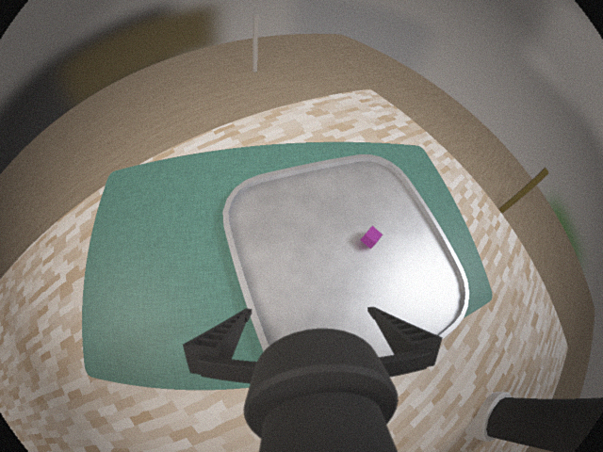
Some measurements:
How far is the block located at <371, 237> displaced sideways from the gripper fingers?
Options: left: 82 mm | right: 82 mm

right: 82 mm

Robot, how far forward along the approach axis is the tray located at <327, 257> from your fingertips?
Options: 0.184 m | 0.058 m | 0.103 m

0.103 m

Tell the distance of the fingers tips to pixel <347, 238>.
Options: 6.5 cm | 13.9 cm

13.9 cm

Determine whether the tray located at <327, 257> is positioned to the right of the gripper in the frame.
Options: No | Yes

Yes

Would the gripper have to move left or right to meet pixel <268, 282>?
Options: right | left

left

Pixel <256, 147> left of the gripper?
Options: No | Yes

Yes

